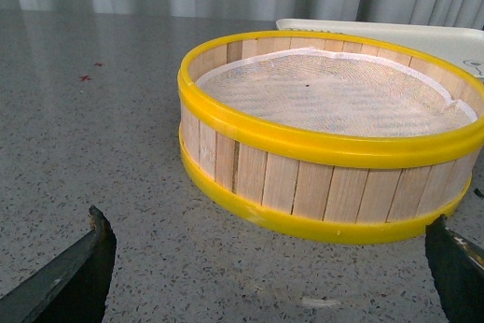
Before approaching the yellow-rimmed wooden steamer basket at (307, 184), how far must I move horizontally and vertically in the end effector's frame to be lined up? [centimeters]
right: 3.0cm, then down: 4.0cm
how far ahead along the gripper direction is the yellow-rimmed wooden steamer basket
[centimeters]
8.4cm
